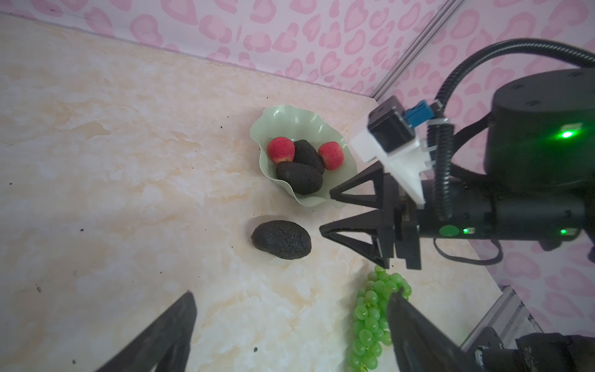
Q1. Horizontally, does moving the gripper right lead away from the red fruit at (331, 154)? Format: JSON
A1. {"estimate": false}

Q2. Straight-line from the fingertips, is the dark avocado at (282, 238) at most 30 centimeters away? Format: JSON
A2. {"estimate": true}

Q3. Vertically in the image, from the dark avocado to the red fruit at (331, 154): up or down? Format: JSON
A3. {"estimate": "up"}

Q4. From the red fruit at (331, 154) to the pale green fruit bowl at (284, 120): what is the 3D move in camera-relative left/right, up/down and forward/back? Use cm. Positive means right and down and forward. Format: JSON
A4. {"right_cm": -9.6, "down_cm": -6.7, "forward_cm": 1.4}

